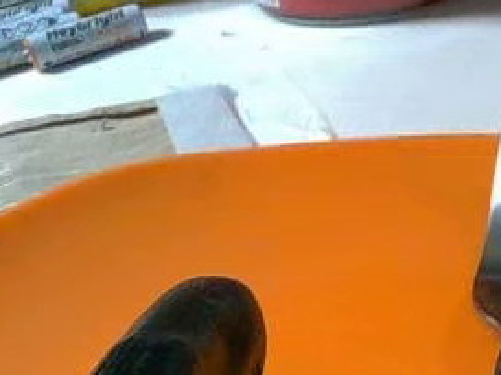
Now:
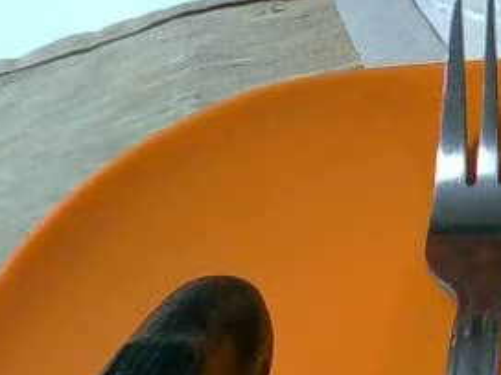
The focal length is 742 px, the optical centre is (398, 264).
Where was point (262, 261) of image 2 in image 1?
[69, 356]
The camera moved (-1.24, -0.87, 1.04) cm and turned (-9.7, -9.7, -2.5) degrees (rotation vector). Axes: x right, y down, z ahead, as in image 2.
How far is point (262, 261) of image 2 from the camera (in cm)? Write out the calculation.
In image 1: (69, 356)
Lens distortion: small
With the camera's turn undone = (69, 356) rotated by (9.7, 9.7, 2.5) degrees = (211, 217)
Disparity in x = 211 - 262 = -51 px
Pixels from centre = 211 - 398 = -187 px
Depth = (focal length · move right - pixels from centre · move ahead) / disparity = (742 · (-1.24) - (-187) · 1.04) / (-51) = (-920.08 - (-194.48)) / (-51) = -725.6 / (-51) = 14.2 cm
